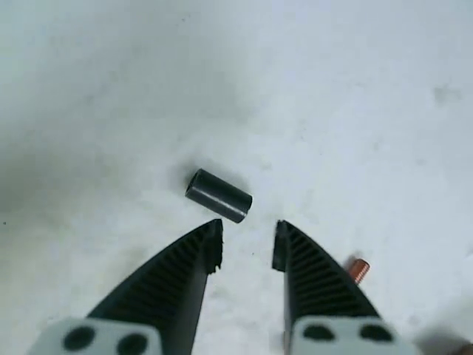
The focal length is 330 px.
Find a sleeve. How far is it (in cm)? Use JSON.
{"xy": [218, 194], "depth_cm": 17.5}
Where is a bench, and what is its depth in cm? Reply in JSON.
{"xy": [355, 89], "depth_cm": 21.7}
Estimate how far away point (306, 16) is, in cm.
20.8
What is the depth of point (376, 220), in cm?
21.9
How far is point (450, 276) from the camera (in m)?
0.23
